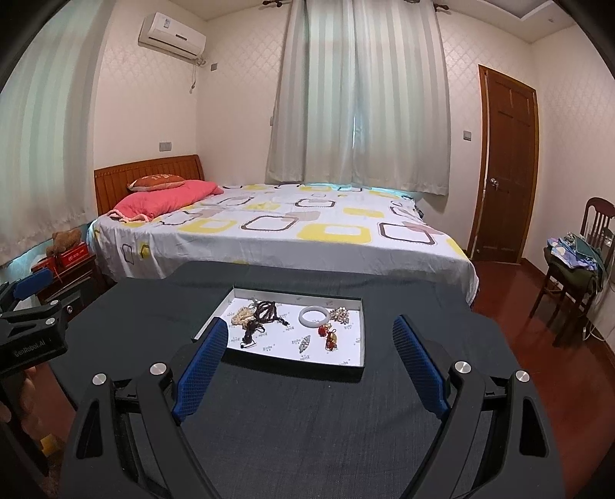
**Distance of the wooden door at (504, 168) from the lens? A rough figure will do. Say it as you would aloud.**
One hundred sixty centimetres.

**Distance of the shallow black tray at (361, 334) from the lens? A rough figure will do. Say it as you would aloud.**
Forty-six centimetres.

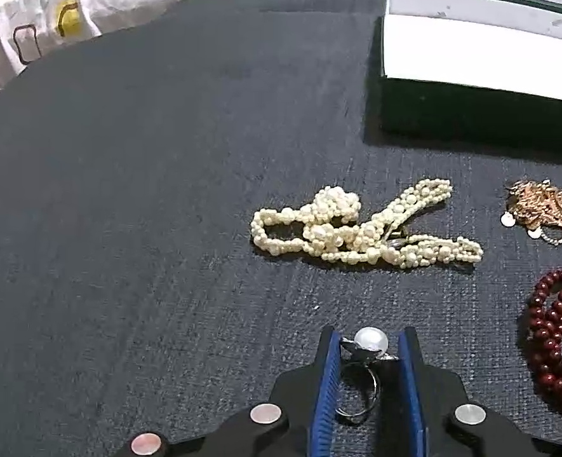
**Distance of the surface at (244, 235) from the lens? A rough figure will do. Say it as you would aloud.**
Eighteen centimetres.

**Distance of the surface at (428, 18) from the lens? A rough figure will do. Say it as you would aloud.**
Thirty-two centimetres.

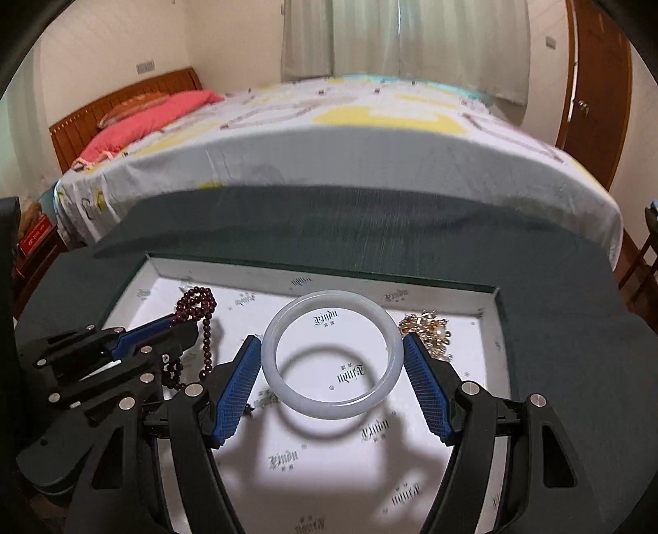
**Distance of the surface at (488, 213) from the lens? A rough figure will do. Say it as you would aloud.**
Thirty centimetres.

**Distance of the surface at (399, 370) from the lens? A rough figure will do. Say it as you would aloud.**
Eleven centimetres.

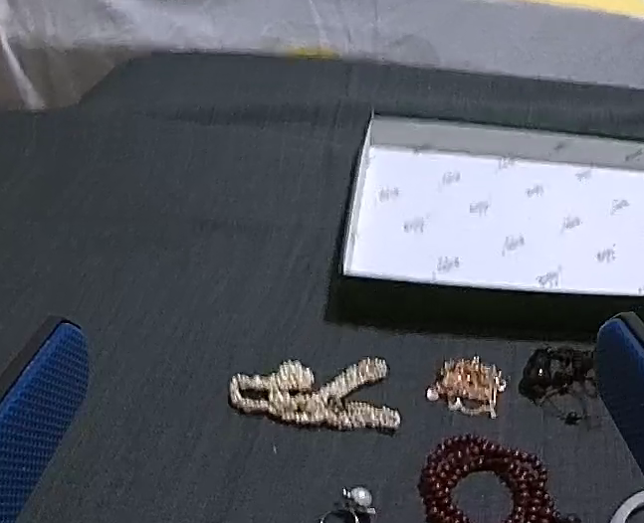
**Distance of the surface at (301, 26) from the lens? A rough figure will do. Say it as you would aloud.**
Seventy-five centimetres.

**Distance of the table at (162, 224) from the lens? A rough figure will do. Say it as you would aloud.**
Forty-five centimetres.

